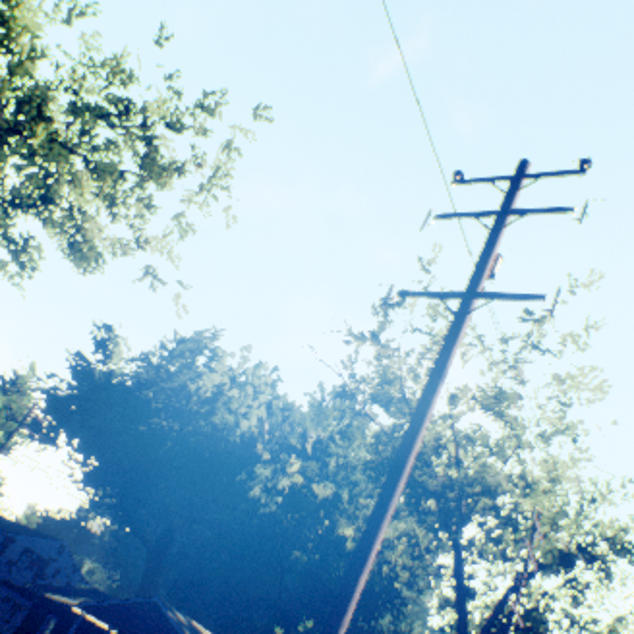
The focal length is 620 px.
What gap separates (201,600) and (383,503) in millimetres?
57814

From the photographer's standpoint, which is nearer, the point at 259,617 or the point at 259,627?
the point at 259,627

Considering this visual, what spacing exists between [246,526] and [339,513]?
8859mm

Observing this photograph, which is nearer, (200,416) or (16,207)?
(16,207)

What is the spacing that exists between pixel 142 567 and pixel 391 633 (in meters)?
31.8

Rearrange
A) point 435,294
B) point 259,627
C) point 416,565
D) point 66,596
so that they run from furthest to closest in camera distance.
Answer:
point 416,565 > point 259,627 > point 66,596 > point 435,294

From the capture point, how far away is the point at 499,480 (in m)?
28.0

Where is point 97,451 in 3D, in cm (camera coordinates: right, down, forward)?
(-2390, 1481, 6549)

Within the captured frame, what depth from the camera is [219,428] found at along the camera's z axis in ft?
210

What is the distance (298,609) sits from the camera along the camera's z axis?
184 ft

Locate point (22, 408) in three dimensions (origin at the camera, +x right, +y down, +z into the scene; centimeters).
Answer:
(-2334, 742, 4772)

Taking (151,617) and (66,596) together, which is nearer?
(151,617)

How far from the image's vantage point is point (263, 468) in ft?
184

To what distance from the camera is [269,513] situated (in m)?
54.9

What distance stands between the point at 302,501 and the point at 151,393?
18054mm

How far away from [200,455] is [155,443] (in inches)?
178

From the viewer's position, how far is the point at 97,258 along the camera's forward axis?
59.0 ft

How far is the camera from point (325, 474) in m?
59.1

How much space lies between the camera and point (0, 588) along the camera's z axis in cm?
4449

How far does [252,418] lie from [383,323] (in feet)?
104

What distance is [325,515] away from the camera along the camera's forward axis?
56.9 m

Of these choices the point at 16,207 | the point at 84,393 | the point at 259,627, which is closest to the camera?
the point at 16,207

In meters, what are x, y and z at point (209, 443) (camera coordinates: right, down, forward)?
(-10.96, 13.09, 61.69)
